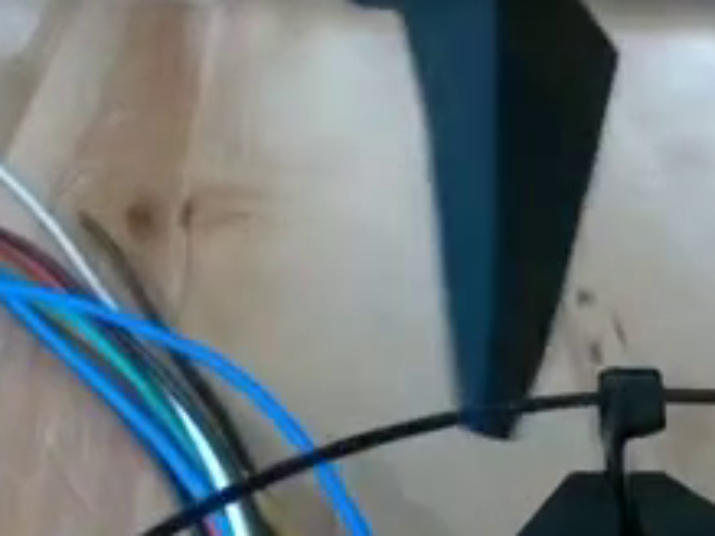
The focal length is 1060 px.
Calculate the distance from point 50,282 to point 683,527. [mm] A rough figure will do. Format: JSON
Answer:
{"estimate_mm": 174}
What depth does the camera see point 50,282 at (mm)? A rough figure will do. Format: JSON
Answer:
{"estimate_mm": 233}
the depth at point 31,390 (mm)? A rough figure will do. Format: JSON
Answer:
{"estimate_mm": 202}
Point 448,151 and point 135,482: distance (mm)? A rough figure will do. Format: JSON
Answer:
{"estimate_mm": 80}
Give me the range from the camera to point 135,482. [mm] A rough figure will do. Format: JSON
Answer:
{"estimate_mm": 182}
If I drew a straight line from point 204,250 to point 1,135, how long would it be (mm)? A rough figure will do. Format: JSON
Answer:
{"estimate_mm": 78}
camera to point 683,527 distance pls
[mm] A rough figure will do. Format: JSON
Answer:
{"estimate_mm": 85}
